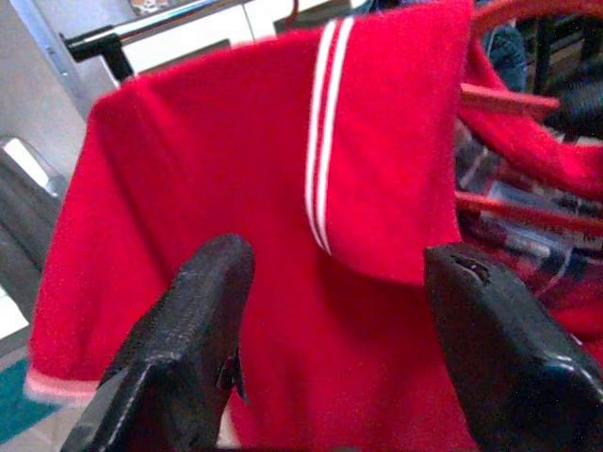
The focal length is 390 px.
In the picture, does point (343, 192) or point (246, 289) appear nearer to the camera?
point (246, 289)

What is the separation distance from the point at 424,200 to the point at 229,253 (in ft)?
0.273

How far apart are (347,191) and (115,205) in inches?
4.93

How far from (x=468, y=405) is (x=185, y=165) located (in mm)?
152

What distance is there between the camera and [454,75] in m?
0.127

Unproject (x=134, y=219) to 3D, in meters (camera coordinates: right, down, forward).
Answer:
(-0.090, -0.003, 0.200)

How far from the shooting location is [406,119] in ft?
0.444

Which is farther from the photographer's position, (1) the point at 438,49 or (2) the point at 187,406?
(1) the point at 438,49

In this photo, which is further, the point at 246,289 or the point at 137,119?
the point at 137,119

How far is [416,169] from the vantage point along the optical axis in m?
0.138

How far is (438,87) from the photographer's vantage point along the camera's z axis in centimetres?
12.9

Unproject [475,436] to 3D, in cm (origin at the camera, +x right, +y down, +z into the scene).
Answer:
(3.3, 4.1, 7.4)

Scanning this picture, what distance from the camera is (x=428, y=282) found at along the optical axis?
0.098m

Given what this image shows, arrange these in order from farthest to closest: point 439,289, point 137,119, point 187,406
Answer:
point 137,119 > point 439,289 > point 187,406

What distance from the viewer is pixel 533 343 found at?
0.061 meters

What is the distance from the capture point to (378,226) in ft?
0.478

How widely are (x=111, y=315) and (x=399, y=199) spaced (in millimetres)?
158

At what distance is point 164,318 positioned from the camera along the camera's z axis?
66 millimetres

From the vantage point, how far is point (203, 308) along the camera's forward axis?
0.221 feet

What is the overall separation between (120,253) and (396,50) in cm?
16.4

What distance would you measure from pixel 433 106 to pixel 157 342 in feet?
0.374

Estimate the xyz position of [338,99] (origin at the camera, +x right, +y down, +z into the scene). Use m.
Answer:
(0.012, -0.046, 0.139)

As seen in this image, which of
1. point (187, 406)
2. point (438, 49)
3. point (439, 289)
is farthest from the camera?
point (438, 49)
